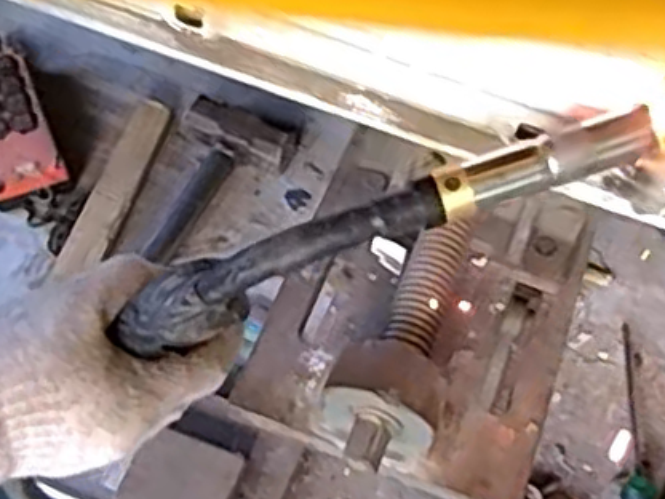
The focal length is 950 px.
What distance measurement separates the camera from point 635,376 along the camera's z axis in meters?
0.827

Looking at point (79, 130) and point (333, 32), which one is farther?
point (79, 130)

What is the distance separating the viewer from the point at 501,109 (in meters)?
0.450

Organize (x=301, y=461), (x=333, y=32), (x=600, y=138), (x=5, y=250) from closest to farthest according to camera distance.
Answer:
1. (x=600, y=138)
2. (x=333, y=32)
3. (x=301, y=461)
4. (x=5, y=250)

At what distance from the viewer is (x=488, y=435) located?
1.757 ft

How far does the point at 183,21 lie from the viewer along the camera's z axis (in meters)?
0.492

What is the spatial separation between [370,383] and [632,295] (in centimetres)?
47.4

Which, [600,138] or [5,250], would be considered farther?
[5,250]

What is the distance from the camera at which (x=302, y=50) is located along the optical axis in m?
0.474

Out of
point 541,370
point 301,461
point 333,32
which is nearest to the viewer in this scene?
point 333,32

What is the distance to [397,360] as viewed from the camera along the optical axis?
477 millimetres

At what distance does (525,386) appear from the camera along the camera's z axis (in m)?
0.556

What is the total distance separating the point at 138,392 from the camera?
0.439m

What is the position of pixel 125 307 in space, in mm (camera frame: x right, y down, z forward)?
(-97, 27, 450)

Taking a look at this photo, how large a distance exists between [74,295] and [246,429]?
329 mm

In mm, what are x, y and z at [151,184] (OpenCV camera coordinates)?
(-170, -61, 892)

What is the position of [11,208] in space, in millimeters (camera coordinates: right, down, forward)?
(-294, -38, 874)

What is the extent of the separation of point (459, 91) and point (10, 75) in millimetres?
598

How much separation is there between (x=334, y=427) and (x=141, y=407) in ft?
0.418

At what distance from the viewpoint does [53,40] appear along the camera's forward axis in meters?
0.971

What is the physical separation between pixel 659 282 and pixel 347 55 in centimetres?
52.9

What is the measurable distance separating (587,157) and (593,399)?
0.464 metres

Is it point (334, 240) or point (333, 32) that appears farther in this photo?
point (333, 32)
